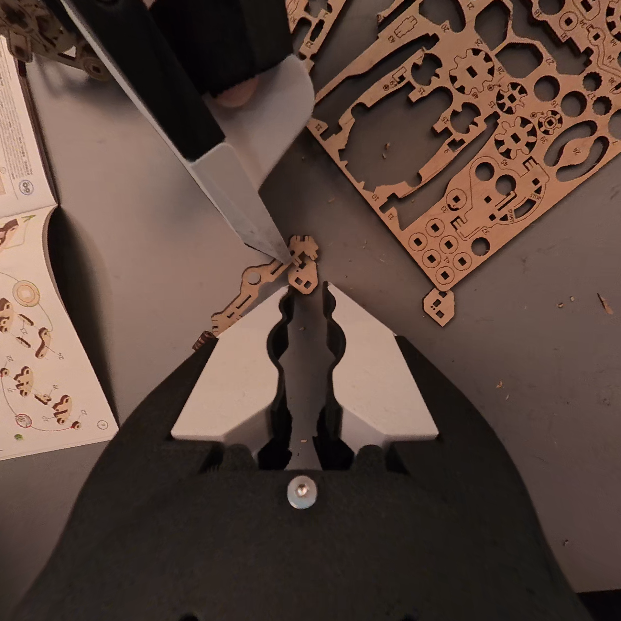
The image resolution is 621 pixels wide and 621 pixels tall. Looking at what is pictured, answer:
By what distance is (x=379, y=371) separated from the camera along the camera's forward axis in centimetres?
8.1

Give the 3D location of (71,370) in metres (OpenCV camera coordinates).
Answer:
(-0.144, 0.036, 0.157)

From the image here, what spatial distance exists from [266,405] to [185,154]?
3.15 inches

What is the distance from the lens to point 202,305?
0.159 metres

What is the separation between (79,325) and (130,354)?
37 mm

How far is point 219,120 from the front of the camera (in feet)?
0.300

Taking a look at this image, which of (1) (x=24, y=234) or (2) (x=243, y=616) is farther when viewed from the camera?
(1) (x=24, y=234)

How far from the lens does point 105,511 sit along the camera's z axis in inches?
2.01

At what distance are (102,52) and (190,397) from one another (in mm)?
95

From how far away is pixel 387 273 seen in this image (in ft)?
0.501

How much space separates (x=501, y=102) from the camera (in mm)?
139

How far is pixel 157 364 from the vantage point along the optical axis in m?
0.162

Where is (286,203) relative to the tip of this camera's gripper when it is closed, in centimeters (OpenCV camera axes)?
(-1.3, -4.8, 0.0)

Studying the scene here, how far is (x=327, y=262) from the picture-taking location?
154 mm

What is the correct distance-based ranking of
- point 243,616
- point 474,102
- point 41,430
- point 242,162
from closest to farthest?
point 243,616 < point 242,162 < point 474,102 < point 41,430

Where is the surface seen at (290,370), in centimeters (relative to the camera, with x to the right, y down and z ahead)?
(-1.2, 3.6, 15.9)

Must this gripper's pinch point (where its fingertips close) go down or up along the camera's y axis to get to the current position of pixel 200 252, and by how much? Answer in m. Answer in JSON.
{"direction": "up", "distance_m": 0.020}

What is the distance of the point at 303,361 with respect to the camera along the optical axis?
158 mm

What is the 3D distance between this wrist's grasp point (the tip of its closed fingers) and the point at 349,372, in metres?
0.081

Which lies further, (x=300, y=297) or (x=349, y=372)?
(x=300, y=297)

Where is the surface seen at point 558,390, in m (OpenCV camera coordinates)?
(0.145, 0.046, 0.152)

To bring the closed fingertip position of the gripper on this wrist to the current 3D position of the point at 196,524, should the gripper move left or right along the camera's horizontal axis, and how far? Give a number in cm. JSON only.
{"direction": "left", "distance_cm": 1.9}

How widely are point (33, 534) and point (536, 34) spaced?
0.426 meters

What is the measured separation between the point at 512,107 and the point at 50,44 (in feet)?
0.776

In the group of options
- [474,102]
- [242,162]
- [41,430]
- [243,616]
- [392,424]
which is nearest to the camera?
[243,616]

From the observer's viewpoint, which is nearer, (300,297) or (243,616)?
(243,616)

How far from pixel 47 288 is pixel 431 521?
0.201 metres
